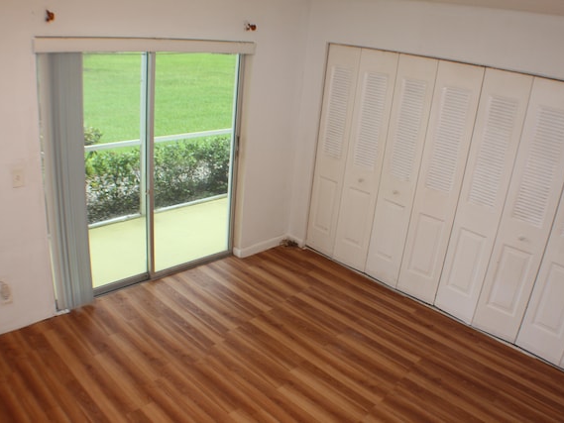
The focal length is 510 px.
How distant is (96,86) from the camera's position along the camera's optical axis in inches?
155

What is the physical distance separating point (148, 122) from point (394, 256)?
8.63ft

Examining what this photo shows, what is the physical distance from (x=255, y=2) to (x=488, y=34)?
2.02 metres

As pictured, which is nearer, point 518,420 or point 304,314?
point 518,420

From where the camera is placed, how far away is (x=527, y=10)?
3645 mm

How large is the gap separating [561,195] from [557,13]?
4.32ft

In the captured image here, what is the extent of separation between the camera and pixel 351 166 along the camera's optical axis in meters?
5.14

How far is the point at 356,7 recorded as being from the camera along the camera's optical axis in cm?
470

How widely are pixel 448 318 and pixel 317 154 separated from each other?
6.88ft

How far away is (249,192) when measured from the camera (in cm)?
523

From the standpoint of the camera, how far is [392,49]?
4.55 meters

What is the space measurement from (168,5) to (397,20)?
1.97 meters

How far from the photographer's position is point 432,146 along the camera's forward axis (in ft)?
14.8

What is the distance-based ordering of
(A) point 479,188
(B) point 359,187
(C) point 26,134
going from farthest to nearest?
(B) point 359,187 → (A) point 479,188 → (C) point 26,134

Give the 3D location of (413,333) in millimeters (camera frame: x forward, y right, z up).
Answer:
(4432, 1149, -1062)

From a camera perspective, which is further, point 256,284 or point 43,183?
point 256,284

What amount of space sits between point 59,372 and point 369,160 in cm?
323

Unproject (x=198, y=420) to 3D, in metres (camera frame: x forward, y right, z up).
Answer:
(3.27, -0.54, -1.34)

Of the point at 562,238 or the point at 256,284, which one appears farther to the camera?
the point at 256,284

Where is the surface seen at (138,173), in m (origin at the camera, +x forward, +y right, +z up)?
(4.49, -1.27, 0.33)

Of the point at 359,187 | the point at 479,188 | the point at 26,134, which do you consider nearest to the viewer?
the point at 26,134

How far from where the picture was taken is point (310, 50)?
5.17m

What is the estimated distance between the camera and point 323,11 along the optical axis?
4961mm
